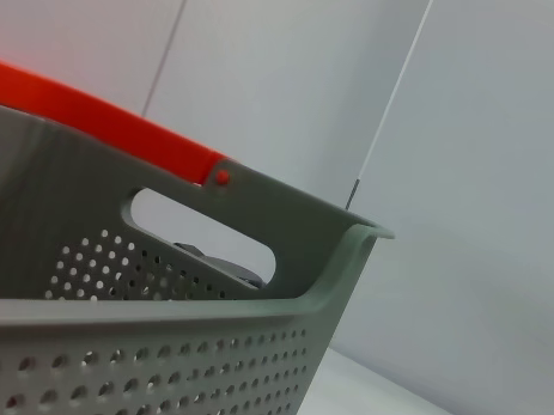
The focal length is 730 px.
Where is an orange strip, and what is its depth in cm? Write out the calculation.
Location: (8, 86)
Endpoints: (89, 134), (102, 100)
Apparent size = sqrt((102 - 89)^2 + (134 - 100)^2) = 36 px
Actual size ≈ 2.2 cm
Depth = focal length * actual size / apparent size = 730 * 2.2 / 36 = 44.6 cm
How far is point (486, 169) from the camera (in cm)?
84.9
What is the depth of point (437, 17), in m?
0.859
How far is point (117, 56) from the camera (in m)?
0.501
